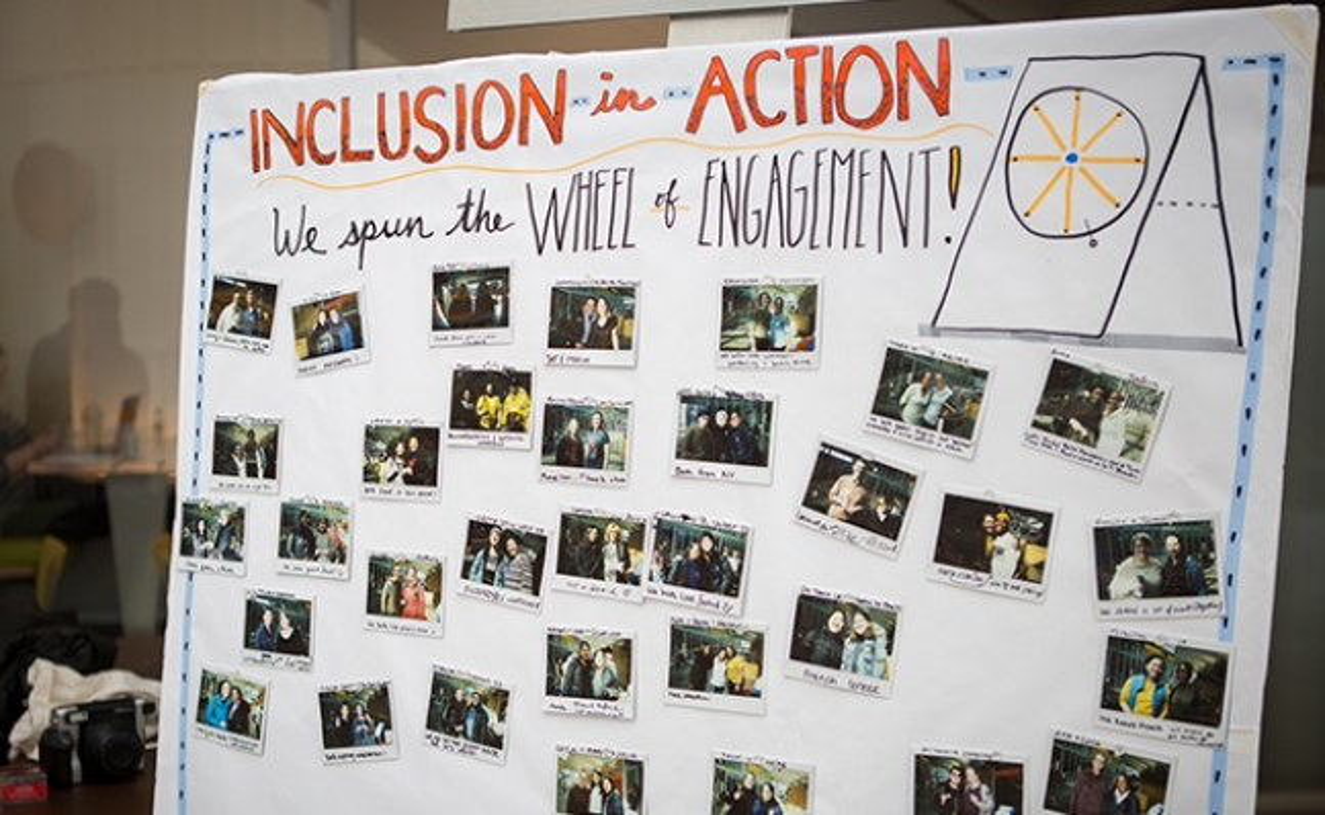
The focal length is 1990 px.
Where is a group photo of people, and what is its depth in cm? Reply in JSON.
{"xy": [930, 392], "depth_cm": 181.8}
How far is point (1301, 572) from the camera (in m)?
3.168
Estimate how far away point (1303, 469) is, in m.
3.133
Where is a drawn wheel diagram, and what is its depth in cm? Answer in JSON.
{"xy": [1074, 162], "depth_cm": 178.7}
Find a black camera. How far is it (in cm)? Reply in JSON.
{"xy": [95, 742], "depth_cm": 276.4}
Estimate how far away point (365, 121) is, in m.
2.027
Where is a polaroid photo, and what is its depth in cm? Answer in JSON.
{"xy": [1098, 414], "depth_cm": 177.5}
